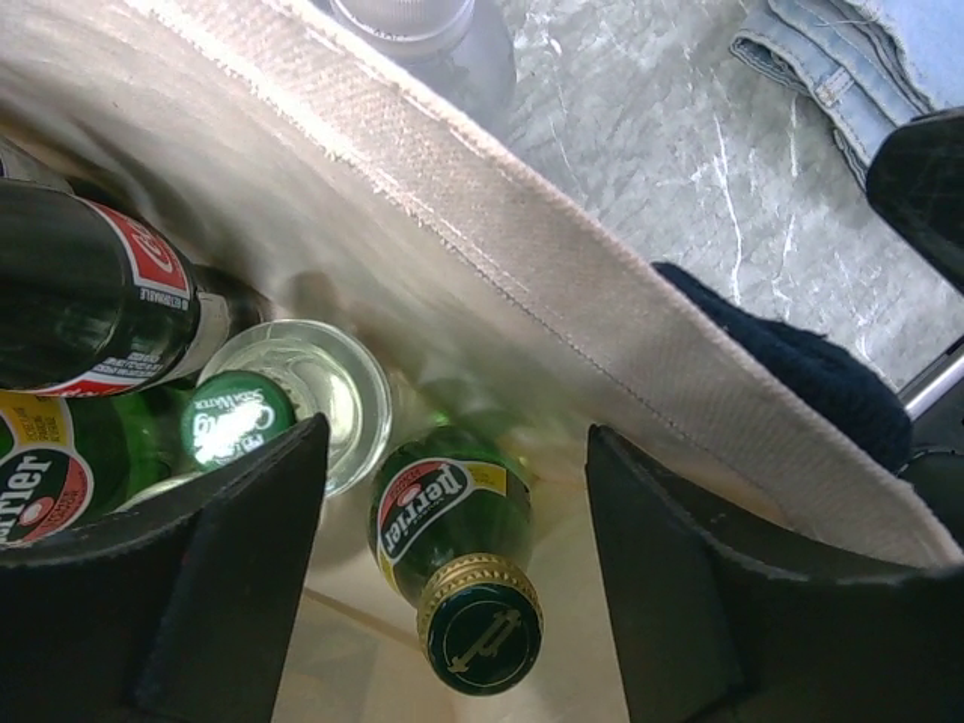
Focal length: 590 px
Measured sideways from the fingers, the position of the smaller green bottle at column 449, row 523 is 0.003 meters to the left.
